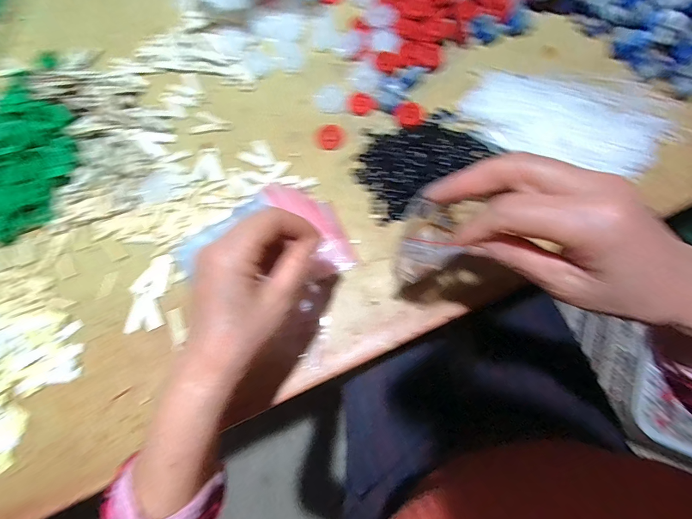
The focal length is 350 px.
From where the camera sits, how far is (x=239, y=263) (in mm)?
220

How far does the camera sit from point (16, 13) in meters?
0.477

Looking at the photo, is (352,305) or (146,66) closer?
(352,305)

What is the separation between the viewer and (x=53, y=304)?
0.361 m

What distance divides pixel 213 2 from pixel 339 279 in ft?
1.253

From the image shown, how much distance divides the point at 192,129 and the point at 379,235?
0.262 metres

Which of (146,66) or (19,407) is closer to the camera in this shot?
(19,407)

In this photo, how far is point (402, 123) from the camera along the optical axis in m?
0.405

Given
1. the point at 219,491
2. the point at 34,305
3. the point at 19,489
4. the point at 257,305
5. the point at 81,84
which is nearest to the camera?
the point at 257,305

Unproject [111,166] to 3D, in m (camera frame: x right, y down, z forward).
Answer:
(-0.269, -0.107, 0.400)

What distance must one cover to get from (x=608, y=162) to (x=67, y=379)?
0.591 m

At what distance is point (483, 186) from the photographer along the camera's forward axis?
0.642 feet

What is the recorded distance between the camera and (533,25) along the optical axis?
437 millimetres

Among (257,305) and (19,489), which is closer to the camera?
(257,305)

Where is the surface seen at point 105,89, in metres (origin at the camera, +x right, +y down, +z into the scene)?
(-0.292, -0.206, 0.424)

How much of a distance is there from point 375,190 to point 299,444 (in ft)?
2.797

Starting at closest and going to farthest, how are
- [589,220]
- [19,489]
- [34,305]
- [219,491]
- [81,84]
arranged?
[589,220]
[219,491]
[19,489]
[34,305]
[81,84]

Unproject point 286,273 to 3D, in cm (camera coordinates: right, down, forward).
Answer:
(-4.1, 0.9, 24.2)

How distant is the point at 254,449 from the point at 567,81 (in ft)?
3.373

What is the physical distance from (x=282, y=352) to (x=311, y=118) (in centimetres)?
27.1

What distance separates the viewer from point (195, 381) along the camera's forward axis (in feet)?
0.718

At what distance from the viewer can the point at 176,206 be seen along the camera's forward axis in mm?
389

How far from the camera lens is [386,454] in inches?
15.59
